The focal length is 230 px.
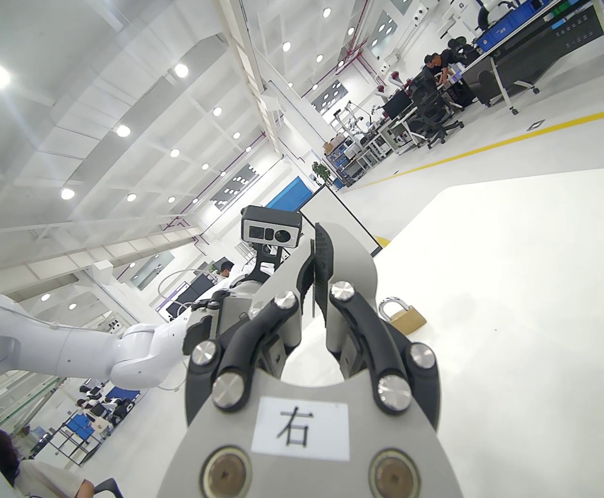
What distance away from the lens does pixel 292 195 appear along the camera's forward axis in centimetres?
229.2

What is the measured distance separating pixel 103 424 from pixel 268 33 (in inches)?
269.07

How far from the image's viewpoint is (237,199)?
19.314 ft

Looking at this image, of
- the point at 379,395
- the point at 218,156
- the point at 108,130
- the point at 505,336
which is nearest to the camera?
the point at 379,395

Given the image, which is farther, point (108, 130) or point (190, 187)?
point (190, 187)

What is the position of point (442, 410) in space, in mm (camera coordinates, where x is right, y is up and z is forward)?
(139, -171, 204)

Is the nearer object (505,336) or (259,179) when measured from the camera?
(505,336)

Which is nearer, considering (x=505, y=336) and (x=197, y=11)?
(x=505, y=336)

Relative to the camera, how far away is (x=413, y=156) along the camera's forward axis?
4.177 metres

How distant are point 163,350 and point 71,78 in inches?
139.97

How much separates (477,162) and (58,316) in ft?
22.940

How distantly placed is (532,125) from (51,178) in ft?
18.236

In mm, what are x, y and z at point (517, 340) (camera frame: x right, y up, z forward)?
(207, -101, 198)

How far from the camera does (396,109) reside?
4.139 meters

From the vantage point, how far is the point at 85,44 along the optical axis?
6.988 feet

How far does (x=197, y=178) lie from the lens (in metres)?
5.637

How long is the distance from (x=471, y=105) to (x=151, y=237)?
7235mm

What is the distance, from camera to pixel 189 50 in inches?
120.75

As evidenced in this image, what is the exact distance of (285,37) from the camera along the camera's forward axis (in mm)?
3992

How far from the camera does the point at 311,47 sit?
473.7cm

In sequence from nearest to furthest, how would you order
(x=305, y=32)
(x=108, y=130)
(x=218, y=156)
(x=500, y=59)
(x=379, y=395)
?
(x=379, y=395) < (x=500, y=59) < (x=108, y=130) < (x=305, y=32) < (x=218, y=156)

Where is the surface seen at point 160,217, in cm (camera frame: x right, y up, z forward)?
(-342.7, 44.1, 548.8)

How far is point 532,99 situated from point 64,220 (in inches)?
256.37
